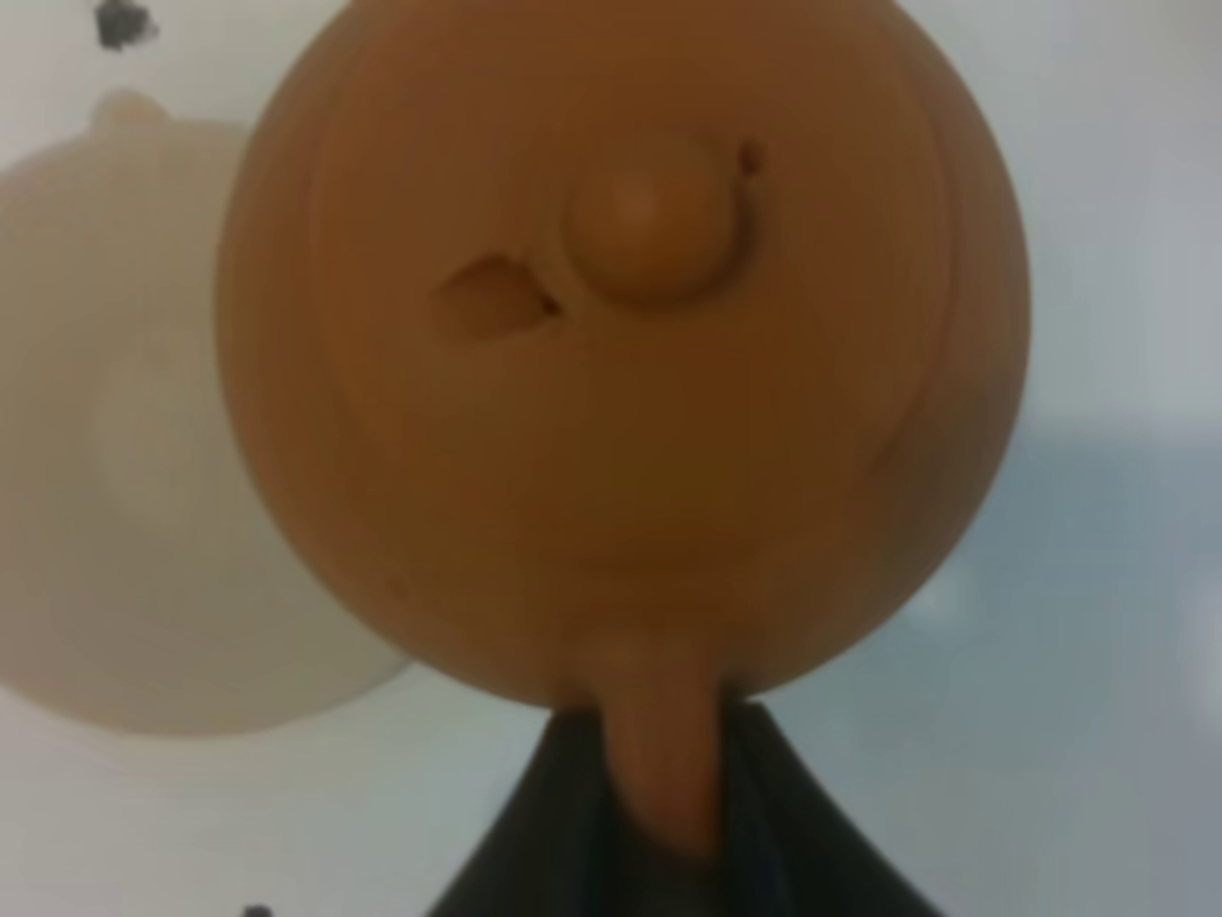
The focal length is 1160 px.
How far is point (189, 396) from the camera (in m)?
0.215
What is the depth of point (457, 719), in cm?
23.1
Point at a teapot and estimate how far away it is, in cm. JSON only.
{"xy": [631, 344], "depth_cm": 12.2}
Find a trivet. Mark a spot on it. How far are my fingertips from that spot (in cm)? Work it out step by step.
Where the fingertips would meet: pixel (638, 750), depth: about 12.0 cm
Trivet: pixel (115, 478), depth: about 21.4 cm
Ahead = object depth - fingertip depth = 21.4 - 12.0 = 9.4 cm
Right of the fingertips: about -9.4 cm
Down from the fingertips: about -2.7 cm
Straight-line distance = sqrt(ahead^2 + right^2 + down^2) = sqrt(9.4^2 + (-9.4)^2 + (-2.7)^2) = 13.6 cm
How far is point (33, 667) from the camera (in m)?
0.214
